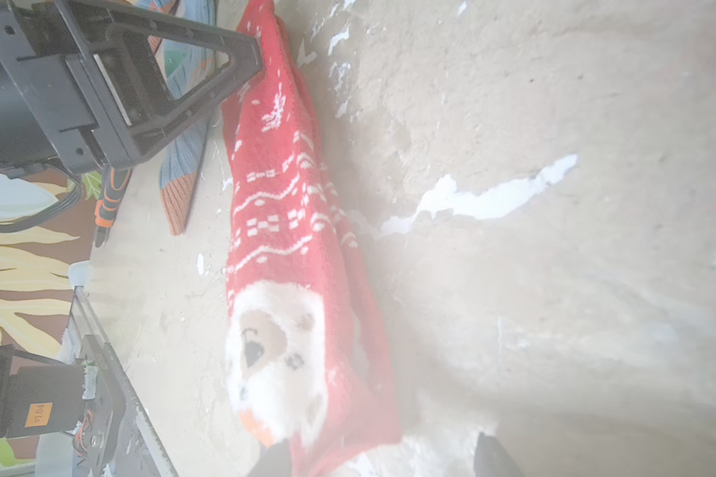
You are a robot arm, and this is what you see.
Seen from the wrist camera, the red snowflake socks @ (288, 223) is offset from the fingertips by 4 cm to the left.
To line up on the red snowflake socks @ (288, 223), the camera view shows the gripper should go up.
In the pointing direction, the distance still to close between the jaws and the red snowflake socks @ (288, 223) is 7 cm.
